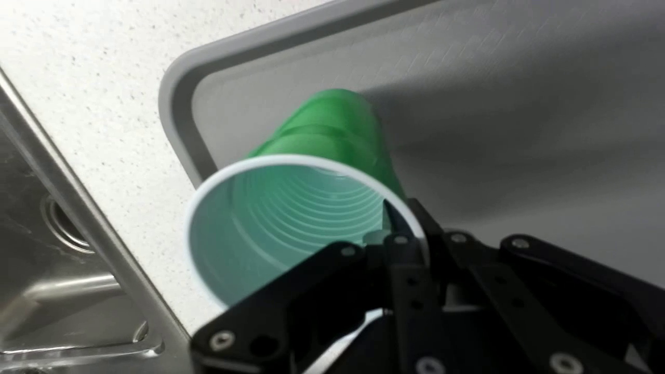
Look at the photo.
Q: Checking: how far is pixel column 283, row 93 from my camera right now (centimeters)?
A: I'd say 28.7 cm.
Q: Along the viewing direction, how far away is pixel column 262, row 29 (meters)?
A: Maybe 0.256 m.
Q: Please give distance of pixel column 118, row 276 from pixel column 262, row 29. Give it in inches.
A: Approximately 13.3 in.
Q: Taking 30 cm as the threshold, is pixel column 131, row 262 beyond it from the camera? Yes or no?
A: Yes.
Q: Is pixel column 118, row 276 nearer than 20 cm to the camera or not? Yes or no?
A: No.
